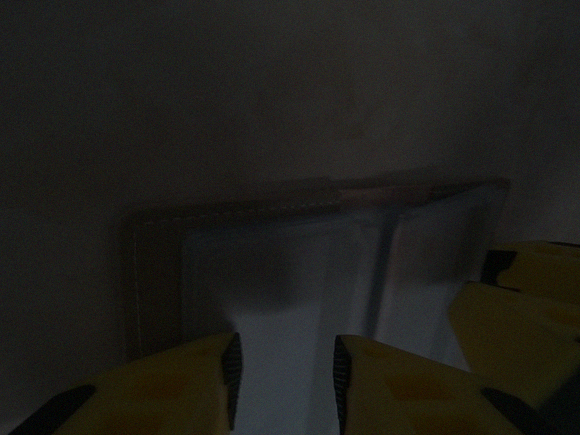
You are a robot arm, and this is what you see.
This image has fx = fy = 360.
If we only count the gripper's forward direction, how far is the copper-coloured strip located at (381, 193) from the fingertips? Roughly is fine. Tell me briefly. Still 4cm.
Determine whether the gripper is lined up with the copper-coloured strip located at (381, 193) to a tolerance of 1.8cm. No
